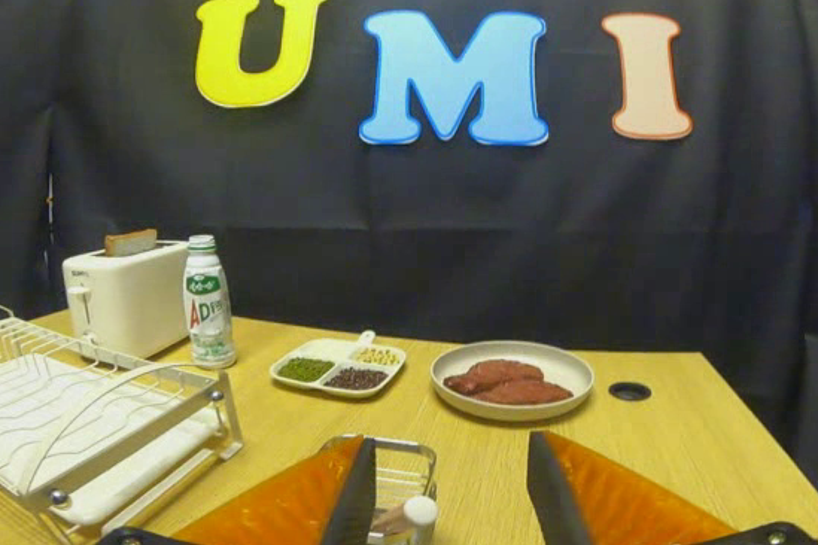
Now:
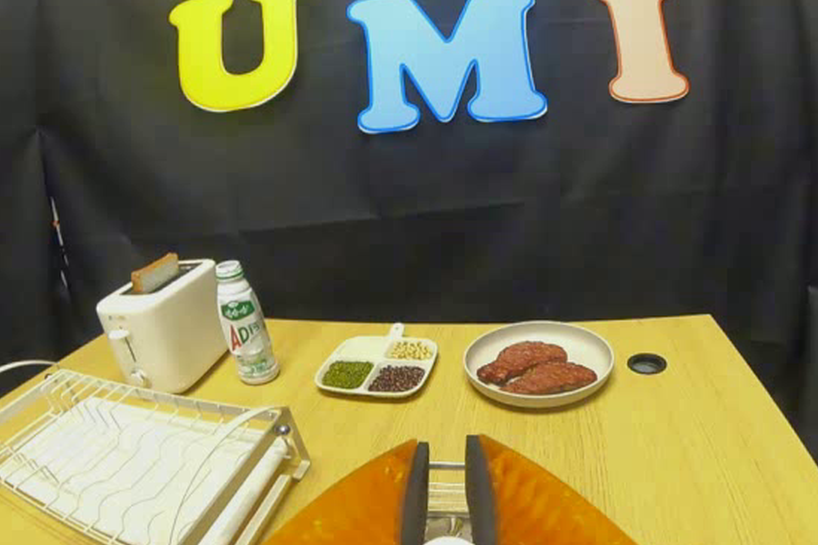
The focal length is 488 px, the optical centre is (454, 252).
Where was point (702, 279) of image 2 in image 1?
[694, 325]
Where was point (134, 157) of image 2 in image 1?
[138, 142]
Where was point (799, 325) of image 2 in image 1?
[793, 376]
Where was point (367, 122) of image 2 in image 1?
[368, 132]
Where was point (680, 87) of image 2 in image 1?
[683, 125]
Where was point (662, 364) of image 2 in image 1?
[646, 392]
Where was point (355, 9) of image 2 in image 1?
[372, 22]
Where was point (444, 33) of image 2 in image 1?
[454, 53]
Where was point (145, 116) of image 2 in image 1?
[156, 104]
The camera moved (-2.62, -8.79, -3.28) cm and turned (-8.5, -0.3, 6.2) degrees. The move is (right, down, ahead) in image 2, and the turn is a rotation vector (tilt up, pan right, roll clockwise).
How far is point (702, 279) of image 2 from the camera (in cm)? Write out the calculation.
Same point in image 1: (694, 325)
Lens distortion: too large to triangulate
Estimated depth ≈ 93.1 cm
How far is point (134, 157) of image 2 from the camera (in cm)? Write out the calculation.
Same point in image 1: (138, 142)
Lens distortion: too large to triangulate
Estimated depth ≈ 84.6 cm
